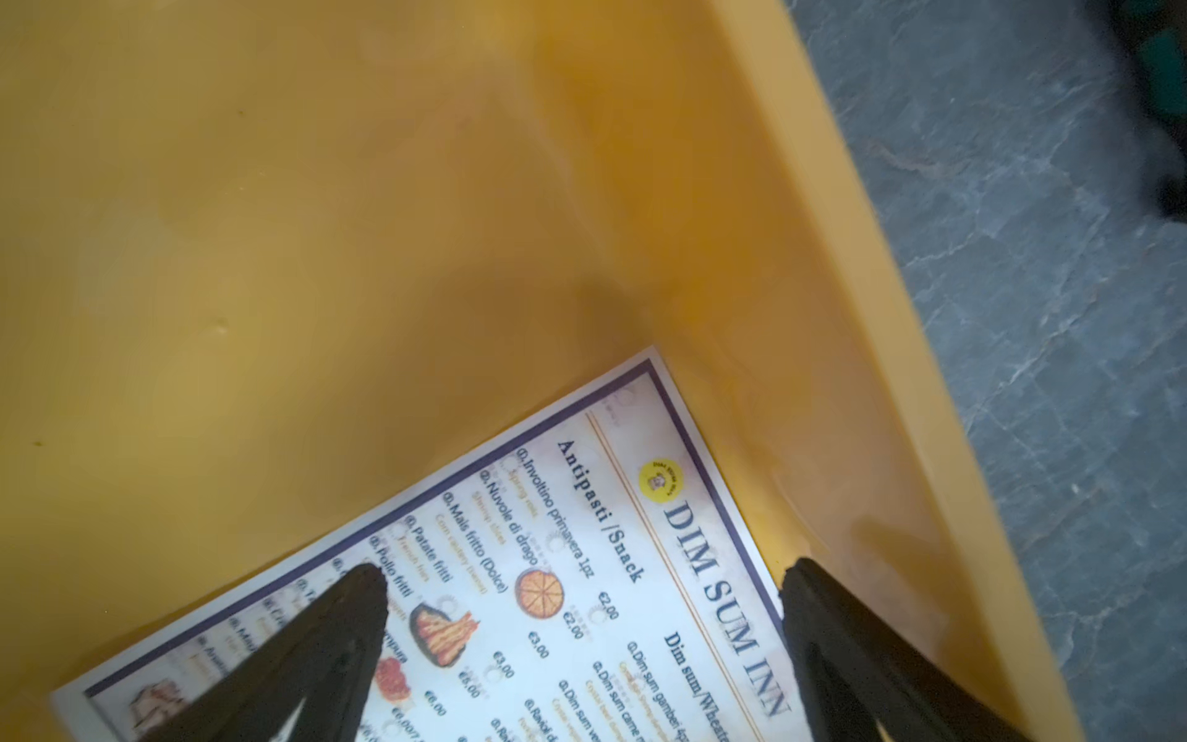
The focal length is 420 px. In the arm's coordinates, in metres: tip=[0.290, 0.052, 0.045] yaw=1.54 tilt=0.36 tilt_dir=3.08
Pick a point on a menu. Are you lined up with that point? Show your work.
Menu: pixel (583, 606)
Going straight down, the gripper lands at: (585, 527)
Error right in the picture: about 0.000 m
Error up in the picture: about -0.025 m
Picture right, in the arm's axes = (cos(yaw), sin(yaw)) = (cos(1.54), sin(1.54)) = (0.031, 1.000)
Picture up, in the arm's axes = (-sin(yaw), cos(yaw)) = (-1.000, 0.031)
Move = error right * picture right + error up * picture up = 0.000 * (0.031, 1.000) + (-0.025) * (-1.000, 0.031) = (0.025, -0.001) m
Target = tip + move = (0.290, 0.052) + (0.025, -0.001) = (0.315, 0.051) m
Length of the move = sqrt(0.025^2 + (-0.001)^2) = 0.025 m
Lined up (within 0.02 m)? 0.025 >= 0.02, so no
